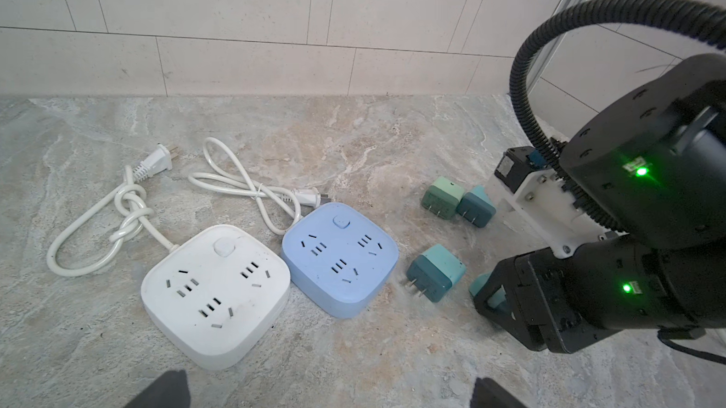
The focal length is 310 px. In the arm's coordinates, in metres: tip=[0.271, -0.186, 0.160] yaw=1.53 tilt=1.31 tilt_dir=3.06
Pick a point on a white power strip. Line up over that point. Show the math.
White power strip: pixel (215, 290)
Going straight down, the gripper lands: below the picture
Error right in the picture ~ -0.069 m
Error up in the picture ~ 0.107 m
Picture right, in the arm's axes = (cos(yaw), sin(yaw)) = (cos(1.53), sin(1.53)) = (0.041, 0.999)
Picture up, in the arm's axes = (-sin(yaw), cos(yaw)) = (-0.999, 0.041)
Move = error right * picture right + error up * picture up = -0.069 * (0.041, 0.999) + 0.107 * (-0.999, 0.041) = (-0.110, -0.065) m
Goal = tip + move = (0.271, -0.186) + (-0.110, -0.065) = (0.161, -0.251) m
Length of the move = sqrt((-0.110)**2 + (-0.065)**2) = 0.128 m
Already lined up (within 0.02 m)? 0.128 >= 0.02, so no
